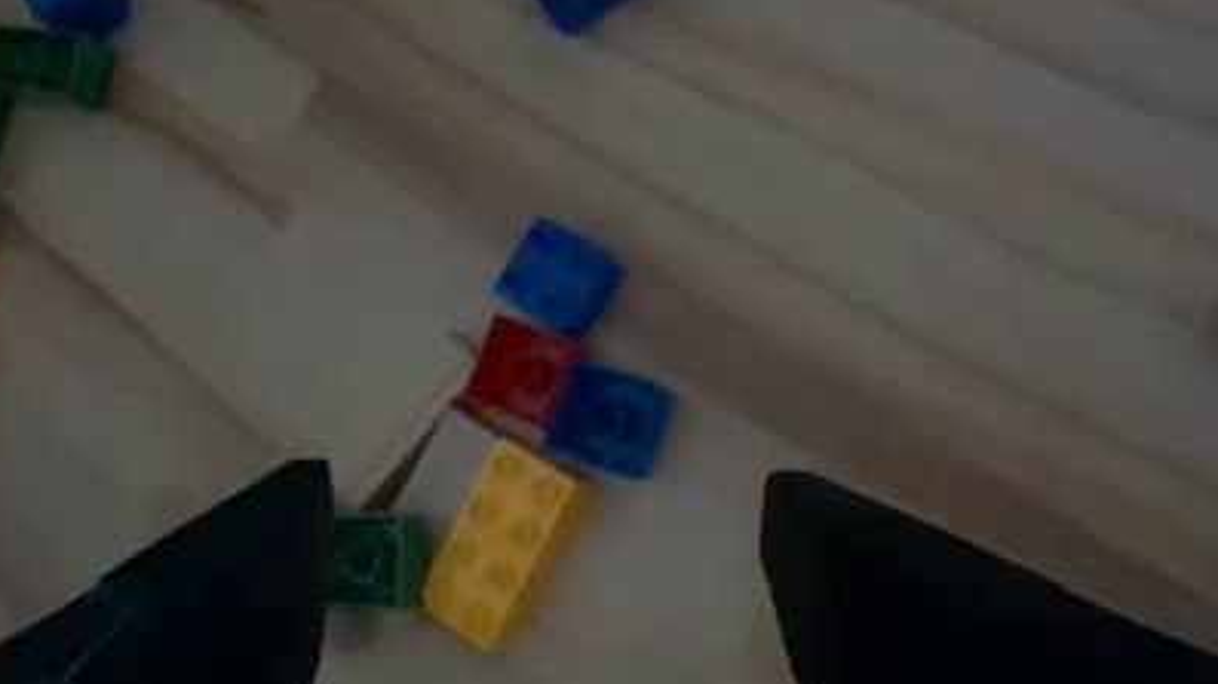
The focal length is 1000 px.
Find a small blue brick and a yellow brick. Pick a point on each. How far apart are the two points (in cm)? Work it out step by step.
Small blue brick: at (562, 277), depth ≈ 34.3 cm
Yellow brick: at (501, 550), depth ≈ 33.2 cm
Offset across the image ≈ 9.4 cm
Depth offset = 34.3 − 33.2 = 1.1 cm
Distance = √(offset across the image² + depth offset²) = √(9.4² + 1.1²) = 9.5 cm
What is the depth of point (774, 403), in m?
0.324
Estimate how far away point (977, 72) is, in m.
0.318
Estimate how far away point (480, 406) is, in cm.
35.1
